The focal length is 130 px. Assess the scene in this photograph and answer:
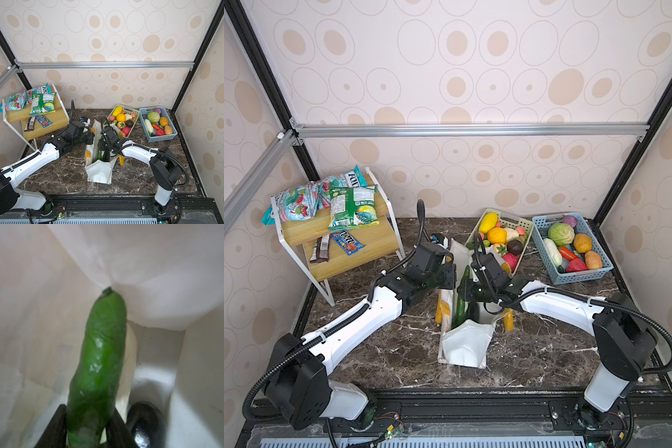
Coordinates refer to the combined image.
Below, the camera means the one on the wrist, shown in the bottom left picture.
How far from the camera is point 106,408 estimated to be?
2.40 inches

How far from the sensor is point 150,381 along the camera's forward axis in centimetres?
18.1

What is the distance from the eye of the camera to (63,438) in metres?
0.072

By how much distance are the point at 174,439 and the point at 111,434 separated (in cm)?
11.0

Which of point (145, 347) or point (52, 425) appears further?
point (145, 347)

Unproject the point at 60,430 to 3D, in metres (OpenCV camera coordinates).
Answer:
(-0.028, 0.048, 0.067)

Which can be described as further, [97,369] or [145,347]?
[145,347]

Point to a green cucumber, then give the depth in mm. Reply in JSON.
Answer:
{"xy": [101, 361], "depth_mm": 51}

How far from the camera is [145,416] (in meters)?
0.148

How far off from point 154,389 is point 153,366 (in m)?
0.027

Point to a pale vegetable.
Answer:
(130,361)

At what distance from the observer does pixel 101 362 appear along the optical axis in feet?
0.166

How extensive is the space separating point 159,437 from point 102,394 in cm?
12.4

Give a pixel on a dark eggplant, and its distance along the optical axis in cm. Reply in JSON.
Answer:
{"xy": [145, 422], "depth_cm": 14.6}

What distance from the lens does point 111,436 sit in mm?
67

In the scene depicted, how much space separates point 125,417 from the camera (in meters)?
0.148

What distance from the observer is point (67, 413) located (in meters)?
0.063

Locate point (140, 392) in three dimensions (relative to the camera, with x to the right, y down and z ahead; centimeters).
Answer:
(3.5, 6.9, 18.2)
